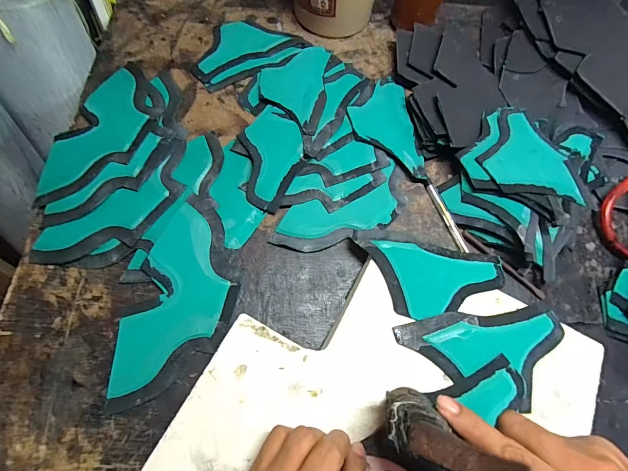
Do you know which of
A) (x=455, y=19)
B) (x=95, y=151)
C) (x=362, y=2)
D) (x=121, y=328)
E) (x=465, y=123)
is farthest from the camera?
(x=455, y=19)

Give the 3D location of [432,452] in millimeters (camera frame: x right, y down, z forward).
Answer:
(67, 122, 188)

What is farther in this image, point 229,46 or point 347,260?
point 229,46

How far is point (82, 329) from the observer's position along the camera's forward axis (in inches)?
11.52

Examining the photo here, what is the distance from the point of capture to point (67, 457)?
256 millimetres

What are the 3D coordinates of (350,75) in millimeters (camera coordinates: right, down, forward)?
(46, -201, 418)

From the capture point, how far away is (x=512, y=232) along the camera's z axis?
336mm

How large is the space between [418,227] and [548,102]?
0.24m

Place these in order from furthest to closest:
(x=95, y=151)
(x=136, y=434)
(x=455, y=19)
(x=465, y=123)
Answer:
(x=455, y=19) > (x=465, y=123) > (x=95, y=151) > (x=136, y=434)

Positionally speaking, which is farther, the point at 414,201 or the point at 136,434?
the point at 414,201

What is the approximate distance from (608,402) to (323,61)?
46.6 cm

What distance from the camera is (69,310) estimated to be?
297 millimetres

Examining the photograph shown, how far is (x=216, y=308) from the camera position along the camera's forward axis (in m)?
0.31

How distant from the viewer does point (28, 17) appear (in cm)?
33.1

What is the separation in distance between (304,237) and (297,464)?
0.19 m

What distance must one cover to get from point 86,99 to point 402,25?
407mm

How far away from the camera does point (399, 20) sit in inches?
17.61

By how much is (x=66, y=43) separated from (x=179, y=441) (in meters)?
0.42

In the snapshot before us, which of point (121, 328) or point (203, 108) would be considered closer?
point (121, 328)

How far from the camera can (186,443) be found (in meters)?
0.25

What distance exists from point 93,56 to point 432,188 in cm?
43.9

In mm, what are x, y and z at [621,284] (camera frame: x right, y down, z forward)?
(310, 49, 336)

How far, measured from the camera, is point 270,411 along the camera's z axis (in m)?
0.26
